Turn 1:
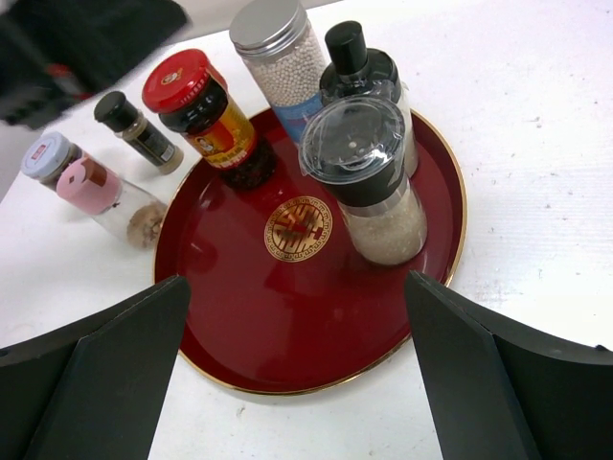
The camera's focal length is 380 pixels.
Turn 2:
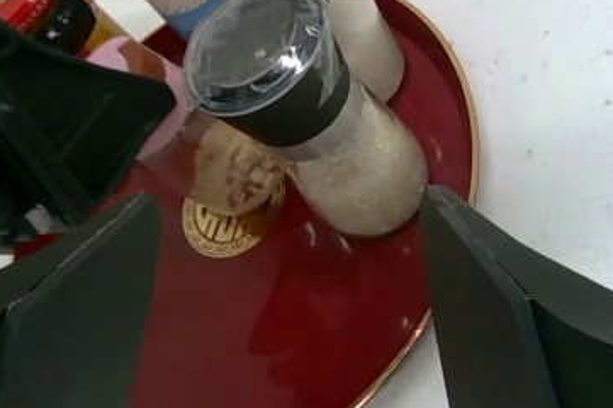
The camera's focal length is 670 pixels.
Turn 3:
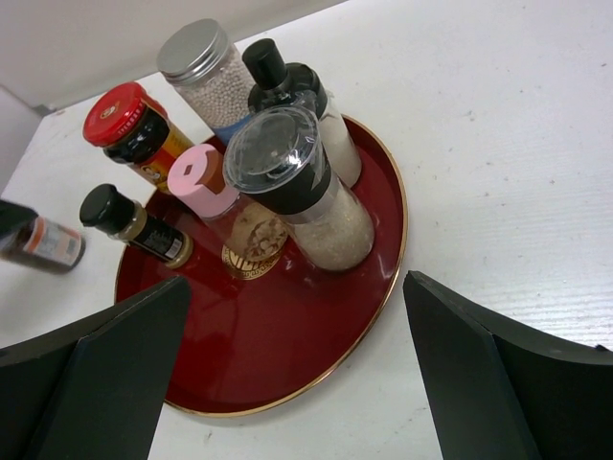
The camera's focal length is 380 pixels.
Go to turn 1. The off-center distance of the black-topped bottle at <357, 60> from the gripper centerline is 3.9 centimetres to the right.
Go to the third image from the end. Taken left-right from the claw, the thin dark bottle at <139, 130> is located 18.4 centimetres to the left.
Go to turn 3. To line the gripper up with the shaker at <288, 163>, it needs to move 0.6 centimetres to the left.
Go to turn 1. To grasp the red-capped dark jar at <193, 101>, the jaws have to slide left.
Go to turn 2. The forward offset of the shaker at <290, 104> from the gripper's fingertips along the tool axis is 8.0 centimetres.
